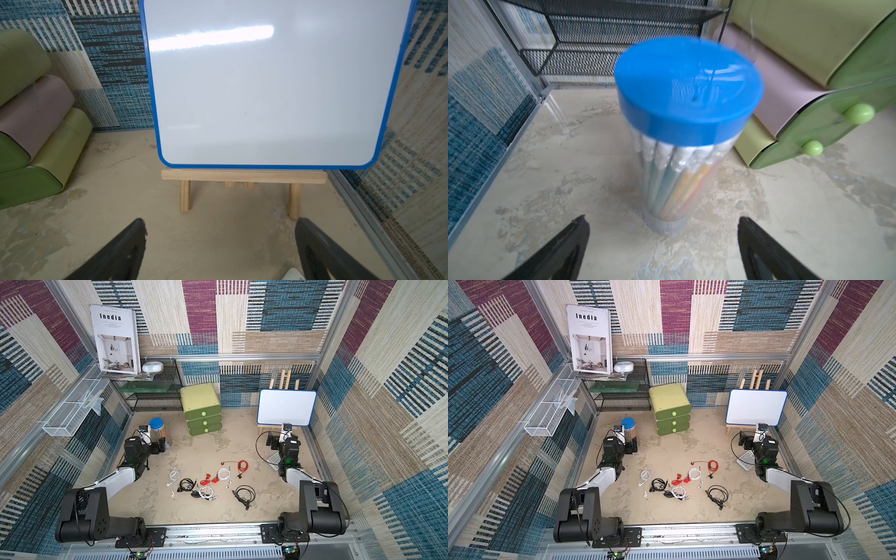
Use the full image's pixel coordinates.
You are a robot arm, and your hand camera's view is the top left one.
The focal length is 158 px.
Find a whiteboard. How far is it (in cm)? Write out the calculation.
Position in the image: (266, 97)
Edges: (149, 84), (396, 84)
Apparent size = 396 - 149 = 247 px
Physical size ≈ 29.9 cm
Depth = focal length × physical size / apparent size = 158 × 29.9 / 247 = 19.1 cm
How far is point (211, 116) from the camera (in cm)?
21.0
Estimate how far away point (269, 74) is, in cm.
19.0
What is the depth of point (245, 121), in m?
0.208
